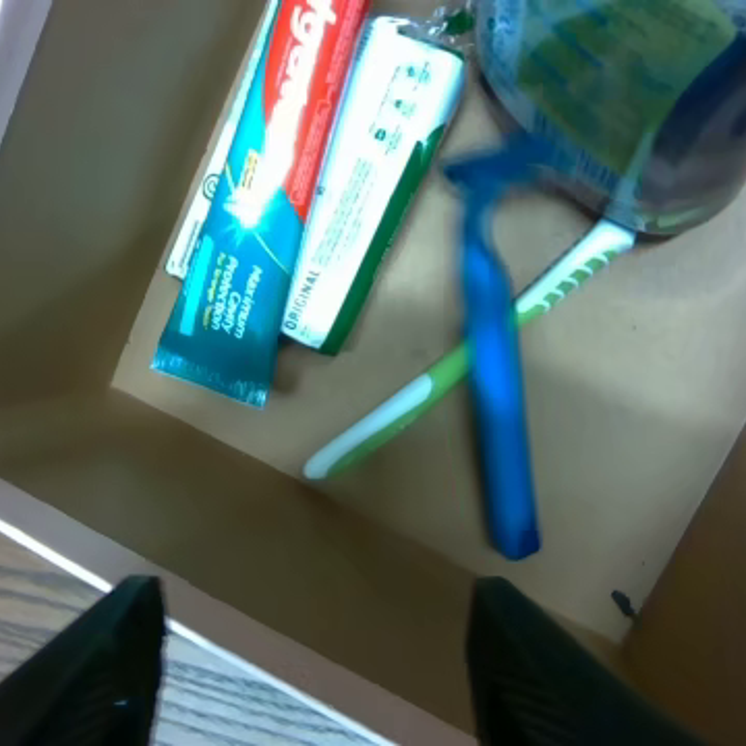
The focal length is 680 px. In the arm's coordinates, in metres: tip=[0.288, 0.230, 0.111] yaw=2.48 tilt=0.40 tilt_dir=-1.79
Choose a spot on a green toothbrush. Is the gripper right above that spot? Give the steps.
Green toothbrush: pixel (608, 239)
Going straight down, the gripper lands at: (374, 457)
Gap right in the picture ≈ 0.064 m
Gap up in the picture ≈ 0.066 m
Picture right, in the arm's axes = (cos(yaw), sin(yaw)) = (cos(2.48), sin(2.48)) = (-0.789, 0.614)
Picture up, in the arm's axes = (-sin(yaw), cos(yaw)) = (-0.614, -0.789)
Move = gap right · picture right + gap up · picture up = 0.064 · (-0.789, 0.614) + 0.066 · (-0.614, -0.789) = (-0.091, -0.013) m
Target = tip + move = (0.288, 0.230) + (-0.091, -0.013) = (0.197, 0.217) m
Length of the move = √((-0.091)² + (-0.013)²) = 0.092 m
Lined up (within 0.02 m)? 0.092 ≥ 0.02, so no
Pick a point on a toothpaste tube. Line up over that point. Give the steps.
Toothpaste tube: pixel (216, 351)
Going straight down, the gripper lands at: (374, 457)
Gap right in the picture ≈ -0.041 m
Gap up in the picture ≈ 0.034 m
Picture right, in the arm's axes = (cos(yaw), sin(yaw)) = (cos(2.48), sin(2.48)) = (-0.789, 0.614)
Picture up, in the arm's axes = (-sin(yaw), cos(yaw)) = (-0.614, -0.789)
Move = gap right · picture right + gap up · picture up = -0.041 · (-0.789, 0.614) + 0.034 · (-0.614, -0.789) = (0.011, -0.052) m
Target = tip + move = (0.288, 0.230) + (0.011, -0.052) = (0.299, 0.178) m
Length of the move = √(0.011² + (-0.052)²) = 0.053 m
Lined up before moving (within 0.02 m)? 0.053 ≥ 0.02, so no
